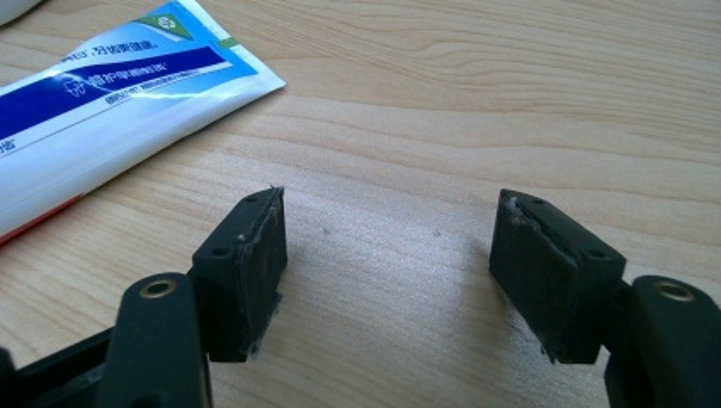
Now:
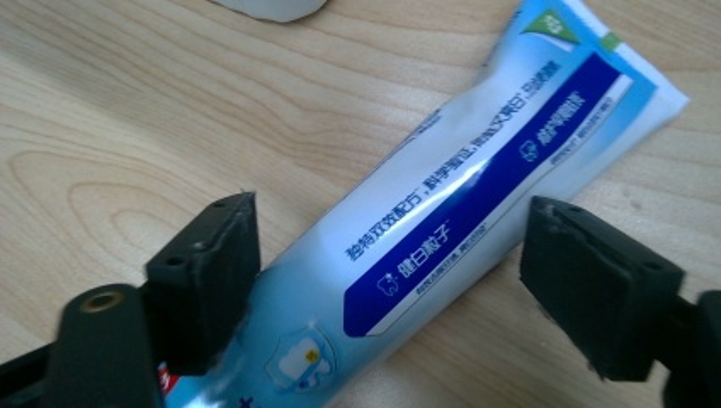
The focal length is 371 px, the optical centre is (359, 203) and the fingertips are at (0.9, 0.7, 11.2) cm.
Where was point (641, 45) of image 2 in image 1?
[258, 45]
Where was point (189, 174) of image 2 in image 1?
out of view
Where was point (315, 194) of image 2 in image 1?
out of view
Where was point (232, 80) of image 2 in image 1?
out of view
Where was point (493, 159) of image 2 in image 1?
[24, 88]
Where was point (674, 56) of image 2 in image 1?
[279, 50]
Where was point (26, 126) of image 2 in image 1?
out of view
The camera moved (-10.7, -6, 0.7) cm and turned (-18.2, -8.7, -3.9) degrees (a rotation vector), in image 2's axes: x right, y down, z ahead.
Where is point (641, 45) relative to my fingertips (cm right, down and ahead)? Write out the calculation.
In image 1: (258, 45)
Lens distortion: small
With the camera's turn undone = (258, 45) rotated by (18.2, 8.7, 3.9) degrees = (319, -121)
Disparity in x = 319 - 641 = -322 px
Pixels from centre = 319 - 359 = -40 px
Depth = (focal length * move right - pixels from centre * move ahead) / disparity = (371 * (-10.7) - (-40) * 0.7) / (-322) = (-3969.7 - (-28)) / (-322) = -3941.7 / (-322) = 12.2 cm
Right of the camera: about 9.4 cm
Down from the camera: about -5.3 cm
Offset = (right, down, depth) - fingertips = (9.4, -5.3, 12.2) - (0.9, 0.7, 11.2) = (8.5, -6.0, 1.0) cm
Would the fingertips close on that exact spot? no
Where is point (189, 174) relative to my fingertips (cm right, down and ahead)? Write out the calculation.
In image 1: out of view, so can't triangulate
Depth by eye: about 13.1 cm
Right of the camera = (x - centre x) * depth / focal length = (189 - 359) * 13.1 / 371 = -6.0 cm
Down from the camera = (y - centre y) * depth / focal length = (174 - 203) * 13.1 / 371 = -1.0 cm
Offset = (right, down, depth) - fingertips = (-6.0, -1.0, 13.1) - (0.9, 0.7, 11.2) = (-6.9, -1.7, 1.9) cm
Would the fingertips close on that exact spot? no
